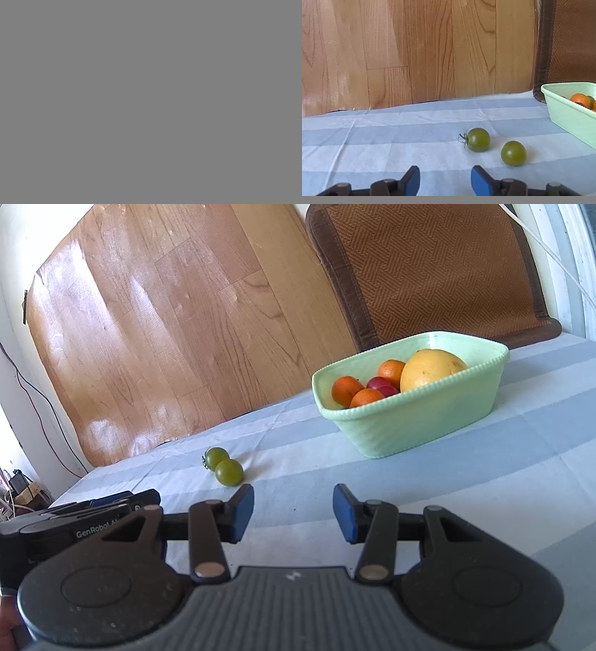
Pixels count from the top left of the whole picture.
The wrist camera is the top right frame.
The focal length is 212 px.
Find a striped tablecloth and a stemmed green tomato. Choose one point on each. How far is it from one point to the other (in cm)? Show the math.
Striped tablecloth: pixel (358, 142), depth ≈ 27.5 cm
Stemmed green tomato: pixel (478, 140), depth ≈ 24.0 cm
Difference across the image ≈ 15.9 cm
Depth difference = 27.5 - 24.0 = 3.5 cm
Distance = √(difference across the image² + depth difference²) = √(15.9² + 3.5²) = 16.3 cm
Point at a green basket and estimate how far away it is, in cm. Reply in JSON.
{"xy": [586, 130], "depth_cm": 24.4}
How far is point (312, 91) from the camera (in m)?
0.39
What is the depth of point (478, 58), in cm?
41.8
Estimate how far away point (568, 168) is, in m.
0.21
